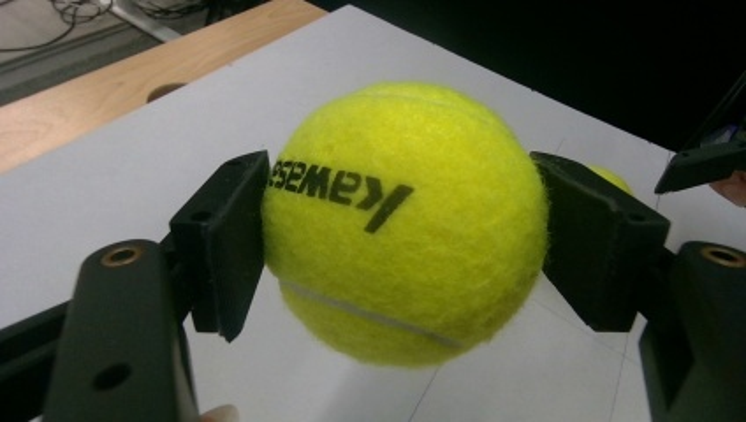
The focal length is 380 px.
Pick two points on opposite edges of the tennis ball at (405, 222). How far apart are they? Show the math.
Physical size: about 6.6 cm
Endpoints: (280, 285), (530, 160)
Apparent size = sqrt((530 - 280)^2 + (285 - 160)^2) = 280 px
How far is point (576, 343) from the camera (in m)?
0.24
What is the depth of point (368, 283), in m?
0.08
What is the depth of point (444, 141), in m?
0.08
